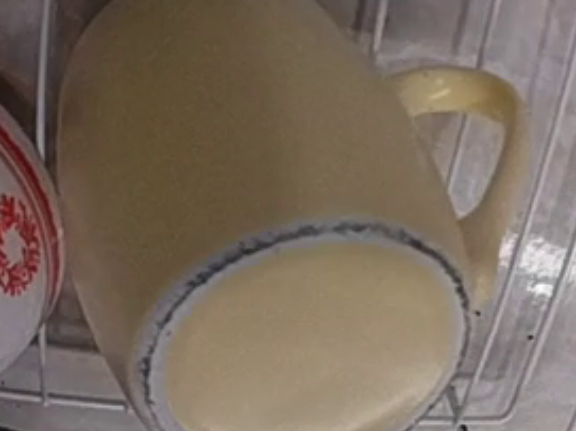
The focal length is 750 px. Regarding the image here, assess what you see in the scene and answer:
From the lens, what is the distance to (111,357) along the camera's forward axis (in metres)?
0.116

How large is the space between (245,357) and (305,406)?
0.052 ft

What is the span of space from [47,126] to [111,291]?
0.414ft

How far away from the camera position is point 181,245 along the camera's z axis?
0.105 metres

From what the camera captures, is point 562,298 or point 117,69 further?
point 562,298

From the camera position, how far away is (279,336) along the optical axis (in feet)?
0.369

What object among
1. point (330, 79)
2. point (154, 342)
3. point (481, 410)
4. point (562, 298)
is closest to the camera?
point (154, 342)

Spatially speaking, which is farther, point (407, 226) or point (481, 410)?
point (481, 410)

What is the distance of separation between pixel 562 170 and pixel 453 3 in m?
0.073

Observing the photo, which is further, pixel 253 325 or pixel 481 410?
pixel 481 410

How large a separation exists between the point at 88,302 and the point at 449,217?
6.2cm

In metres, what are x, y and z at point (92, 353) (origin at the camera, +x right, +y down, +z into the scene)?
(-0.071, 0.051, 0.266)

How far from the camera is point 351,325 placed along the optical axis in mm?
115

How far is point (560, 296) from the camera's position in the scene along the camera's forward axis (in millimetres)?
272

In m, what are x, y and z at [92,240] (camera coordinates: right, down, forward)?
(-0.033, 0.005, 0.125)

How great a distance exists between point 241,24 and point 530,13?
0.388ft

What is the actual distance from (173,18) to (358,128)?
55mm

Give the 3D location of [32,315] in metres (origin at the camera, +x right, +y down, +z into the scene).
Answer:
(-0.070, 0.029, 0.200)

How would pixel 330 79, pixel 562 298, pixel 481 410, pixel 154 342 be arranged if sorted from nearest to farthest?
pixel 154 342 → pixel 330 79 → pixel 562 298 → pixel 481 410

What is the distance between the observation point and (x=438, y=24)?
0.221 meters

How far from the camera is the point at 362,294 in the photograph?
112 mm

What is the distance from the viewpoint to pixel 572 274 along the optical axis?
0.268m

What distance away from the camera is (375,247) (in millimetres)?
107
